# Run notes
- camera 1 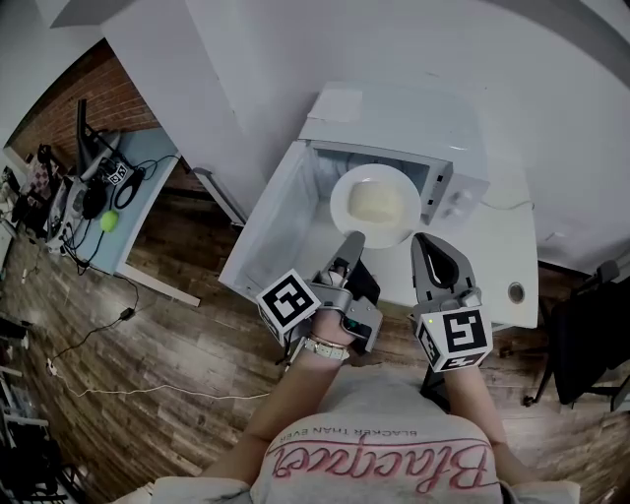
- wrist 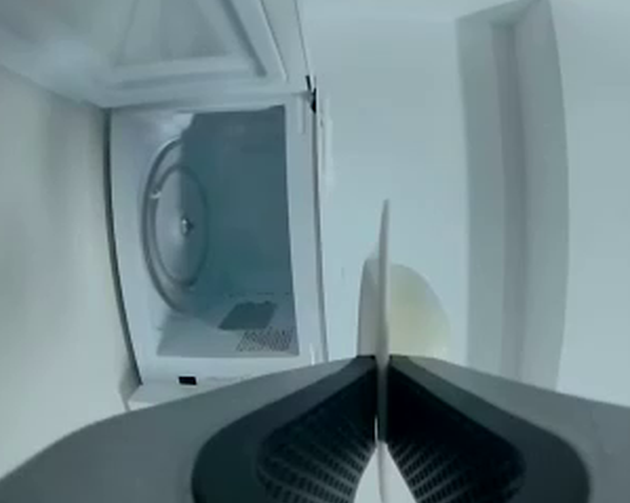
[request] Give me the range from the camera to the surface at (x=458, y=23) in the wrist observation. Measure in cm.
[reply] Approx. 57.7 cm
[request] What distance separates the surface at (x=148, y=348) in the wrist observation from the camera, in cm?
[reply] Approx. 38.3 cm
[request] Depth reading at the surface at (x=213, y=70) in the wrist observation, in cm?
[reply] Approx. 25.8 cm
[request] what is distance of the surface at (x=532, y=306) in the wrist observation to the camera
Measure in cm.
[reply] Approx. 65.4 cm
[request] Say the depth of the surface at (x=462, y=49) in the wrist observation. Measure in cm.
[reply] Approx. 59.0 cm
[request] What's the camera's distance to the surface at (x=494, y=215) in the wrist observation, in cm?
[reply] Approx. 65.7 cm
